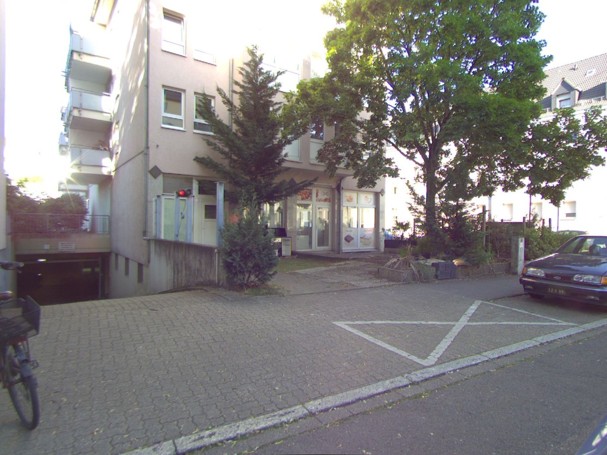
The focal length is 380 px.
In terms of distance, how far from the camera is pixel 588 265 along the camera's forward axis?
6.83 meters

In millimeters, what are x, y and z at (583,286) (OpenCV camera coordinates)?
(5092, 1032, 6636)

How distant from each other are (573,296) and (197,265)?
806 centimetres

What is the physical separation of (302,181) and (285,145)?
6.79ft

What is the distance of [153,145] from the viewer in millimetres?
13588

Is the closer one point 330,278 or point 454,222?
point 330,278

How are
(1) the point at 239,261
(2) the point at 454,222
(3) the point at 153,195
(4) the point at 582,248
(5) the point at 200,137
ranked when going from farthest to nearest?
1. (5) the point at 200,137
2. (3) the point at 153,195
3. (2) the point at 454,222
4. (4) the point at 582,248
5. (1) the point at 239,261

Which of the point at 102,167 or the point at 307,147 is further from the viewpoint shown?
the point at 102,167

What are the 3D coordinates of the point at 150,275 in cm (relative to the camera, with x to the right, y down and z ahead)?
(-535, 161, 1344)

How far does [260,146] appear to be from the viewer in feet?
41.3

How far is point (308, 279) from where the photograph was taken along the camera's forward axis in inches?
368

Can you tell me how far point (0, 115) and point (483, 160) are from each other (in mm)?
18390

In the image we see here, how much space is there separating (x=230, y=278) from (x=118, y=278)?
13458 mm

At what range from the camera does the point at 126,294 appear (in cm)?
1713

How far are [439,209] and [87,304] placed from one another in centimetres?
1931

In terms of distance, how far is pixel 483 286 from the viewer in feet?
28.8

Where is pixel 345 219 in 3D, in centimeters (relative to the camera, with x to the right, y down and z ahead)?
(247, -45, 2216)

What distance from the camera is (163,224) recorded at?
1408cm

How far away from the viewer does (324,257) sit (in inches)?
568

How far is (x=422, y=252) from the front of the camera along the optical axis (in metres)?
9.37

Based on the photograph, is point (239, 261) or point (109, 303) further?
point (109, 303)

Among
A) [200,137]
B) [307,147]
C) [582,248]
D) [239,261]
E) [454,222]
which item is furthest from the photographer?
[307,147]

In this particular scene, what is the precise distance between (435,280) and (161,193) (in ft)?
32.2
